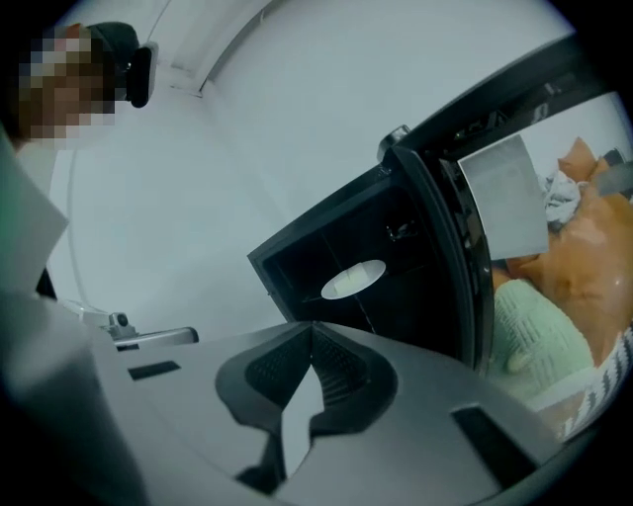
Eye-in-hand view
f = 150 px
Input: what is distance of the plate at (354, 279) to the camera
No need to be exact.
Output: roughly 0.30 m
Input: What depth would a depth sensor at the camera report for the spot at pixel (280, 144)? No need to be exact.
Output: roughly 0.74 m
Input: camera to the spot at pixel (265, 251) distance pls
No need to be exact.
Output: roughly 0.32 m
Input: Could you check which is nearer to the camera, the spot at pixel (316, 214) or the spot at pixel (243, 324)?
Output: the spot at pixel (316, 214)
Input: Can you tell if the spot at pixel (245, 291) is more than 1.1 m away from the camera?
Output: no
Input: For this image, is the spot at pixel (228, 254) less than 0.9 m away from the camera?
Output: yes
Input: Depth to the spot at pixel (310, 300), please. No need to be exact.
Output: roughly 0.38 m
